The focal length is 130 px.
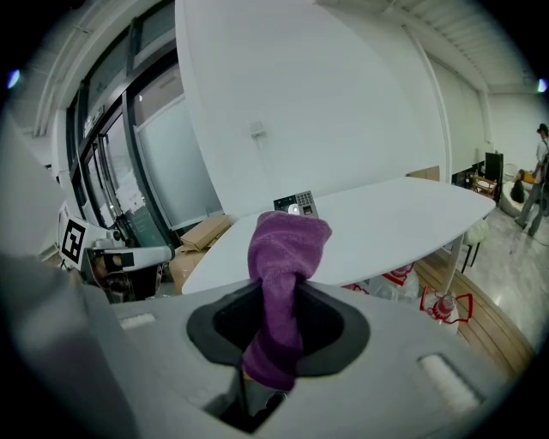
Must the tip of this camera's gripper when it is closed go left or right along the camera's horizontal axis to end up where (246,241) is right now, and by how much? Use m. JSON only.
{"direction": "left", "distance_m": 0.114}

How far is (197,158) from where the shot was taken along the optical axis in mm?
1033

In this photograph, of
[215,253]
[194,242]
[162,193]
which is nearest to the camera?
[215,253]

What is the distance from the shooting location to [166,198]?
3.873ft

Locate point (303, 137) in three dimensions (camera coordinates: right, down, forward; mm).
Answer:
(170, -494, 715)

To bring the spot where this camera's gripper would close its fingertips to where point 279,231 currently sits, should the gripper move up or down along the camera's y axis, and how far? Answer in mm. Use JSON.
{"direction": "up", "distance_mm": 42}

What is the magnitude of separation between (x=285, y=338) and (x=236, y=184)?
0.828 meters

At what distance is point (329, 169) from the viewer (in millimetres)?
783

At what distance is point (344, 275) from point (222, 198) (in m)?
0.802

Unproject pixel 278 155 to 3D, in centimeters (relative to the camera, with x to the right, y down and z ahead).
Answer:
(1.7, -38.5, 75.7)

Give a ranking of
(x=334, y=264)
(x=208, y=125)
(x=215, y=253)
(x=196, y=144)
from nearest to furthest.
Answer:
(x=334, y=264) → (x=215, y=253) → (x=208, y=125) → (x=196, y=144)

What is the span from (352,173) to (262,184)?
0.629 meters

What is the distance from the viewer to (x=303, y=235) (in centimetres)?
10.7

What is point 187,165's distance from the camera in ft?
3.466

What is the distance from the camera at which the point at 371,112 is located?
638 mm

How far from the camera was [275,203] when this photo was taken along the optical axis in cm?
52.0

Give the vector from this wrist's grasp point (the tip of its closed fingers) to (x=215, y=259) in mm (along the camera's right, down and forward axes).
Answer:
(-222, 106, 350)

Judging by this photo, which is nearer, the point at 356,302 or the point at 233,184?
the point at 356,302

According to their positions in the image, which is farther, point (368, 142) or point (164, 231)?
point (164, 231)

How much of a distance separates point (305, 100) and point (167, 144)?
4.314 ft

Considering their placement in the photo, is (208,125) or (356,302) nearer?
(356,302)

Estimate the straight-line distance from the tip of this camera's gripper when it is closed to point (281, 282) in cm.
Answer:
1.9

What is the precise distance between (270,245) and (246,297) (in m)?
0.044

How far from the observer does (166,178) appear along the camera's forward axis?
1.103 meters

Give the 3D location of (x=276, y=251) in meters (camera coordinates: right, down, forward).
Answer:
(0.001, 0.028, 0.103)

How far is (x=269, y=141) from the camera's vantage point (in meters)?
0.724

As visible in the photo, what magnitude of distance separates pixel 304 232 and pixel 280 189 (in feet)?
2.457
